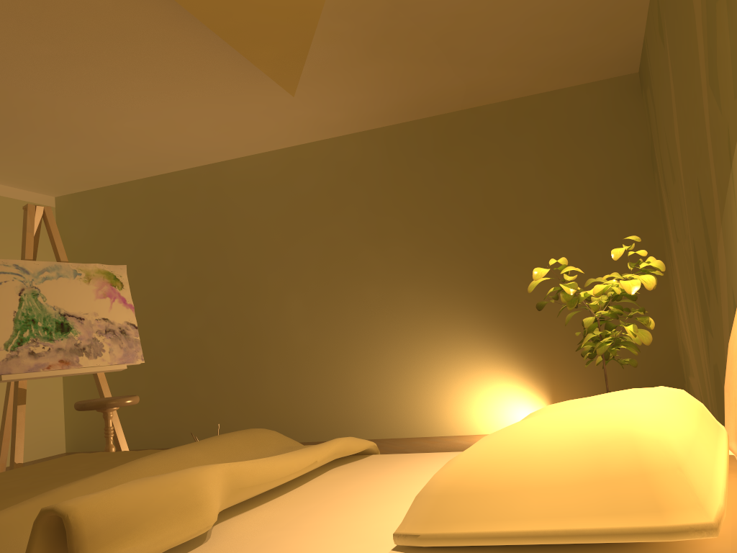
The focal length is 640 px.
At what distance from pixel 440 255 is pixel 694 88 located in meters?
2.45

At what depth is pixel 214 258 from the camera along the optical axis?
546 centimetres

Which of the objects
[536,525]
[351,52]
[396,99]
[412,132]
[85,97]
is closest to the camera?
[536,525]

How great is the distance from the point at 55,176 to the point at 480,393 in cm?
399

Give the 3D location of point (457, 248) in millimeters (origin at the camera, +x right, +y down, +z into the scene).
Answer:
(661, -206, 4747)

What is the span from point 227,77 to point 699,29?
2.60 m

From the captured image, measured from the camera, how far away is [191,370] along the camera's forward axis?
215 inches

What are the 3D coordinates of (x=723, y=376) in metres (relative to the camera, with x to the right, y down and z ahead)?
(1.52, 0.43, 2.72)

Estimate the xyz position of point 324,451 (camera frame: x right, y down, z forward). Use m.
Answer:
(-0.12, 0.46, 1.66)

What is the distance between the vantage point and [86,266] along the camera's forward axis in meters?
4.30

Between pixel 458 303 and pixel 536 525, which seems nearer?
pixel 536 525

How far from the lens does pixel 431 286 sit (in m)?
4.79

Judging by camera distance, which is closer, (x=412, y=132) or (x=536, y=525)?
(x=536, y=525)

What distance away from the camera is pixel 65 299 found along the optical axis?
410 cm

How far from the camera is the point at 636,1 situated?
342 cm

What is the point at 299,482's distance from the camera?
1621 millimetres

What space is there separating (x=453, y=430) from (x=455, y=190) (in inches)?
69.9

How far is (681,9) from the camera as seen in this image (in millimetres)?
2569

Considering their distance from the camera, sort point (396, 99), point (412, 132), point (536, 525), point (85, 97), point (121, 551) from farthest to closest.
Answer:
point (412, 132), point (396, 99), point (85, 97), point (121, 551), point (536, 525)

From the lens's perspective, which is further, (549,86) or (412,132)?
(412,132)

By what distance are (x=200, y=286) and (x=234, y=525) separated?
14.5ft

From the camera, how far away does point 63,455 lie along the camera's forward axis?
18.6 ft

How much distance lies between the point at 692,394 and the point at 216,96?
3482 mm
